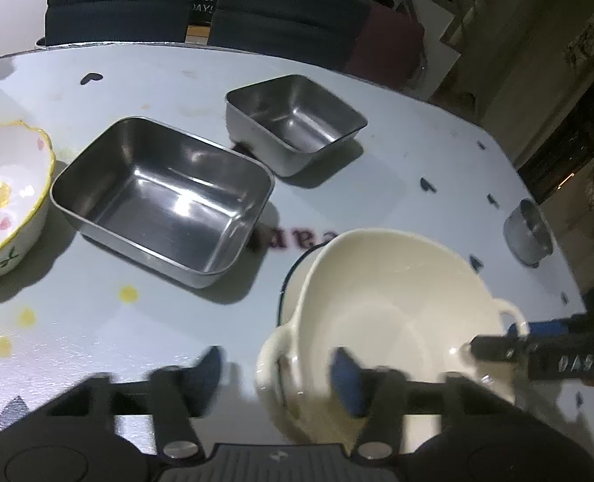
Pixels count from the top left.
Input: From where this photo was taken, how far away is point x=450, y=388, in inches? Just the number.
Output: 3.2
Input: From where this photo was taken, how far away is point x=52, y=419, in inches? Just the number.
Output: 2.1
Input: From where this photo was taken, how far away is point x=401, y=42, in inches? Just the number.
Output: 64.3
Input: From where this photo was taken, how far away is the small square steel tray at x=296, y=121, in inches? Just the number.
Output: 14.4
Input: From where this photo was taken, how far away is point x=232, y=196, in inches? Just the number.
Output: 9.9
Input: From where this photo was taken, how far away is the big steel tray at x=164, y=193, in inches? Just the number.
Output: 9.7
